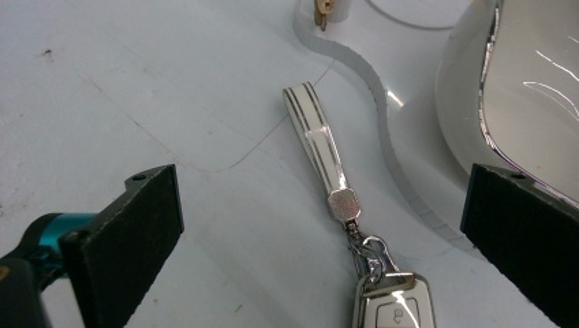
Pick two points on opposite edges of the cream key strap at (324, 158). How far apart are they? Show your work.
Real size ≈ 9.0 cm
Edges: (295, 86), (350, 223)
Apparent size = √((350 − 295)² + (223 − 86)²) = 148 px
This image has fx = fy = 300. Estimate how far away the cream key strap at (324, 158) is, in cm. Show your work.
Depth = focal length × real size / apparent size = 300 × 9.0 / 148 = 18.2 cm
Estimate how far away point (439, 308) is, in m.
0.157
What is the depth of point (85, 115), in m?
0.195
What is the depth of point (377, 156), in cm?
18.6
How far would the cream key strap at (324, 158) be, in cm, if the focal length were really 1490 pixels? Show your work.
Depth = focal length × real size / apparent size = 1490 × 9.0 / 148 = 90.6 cm
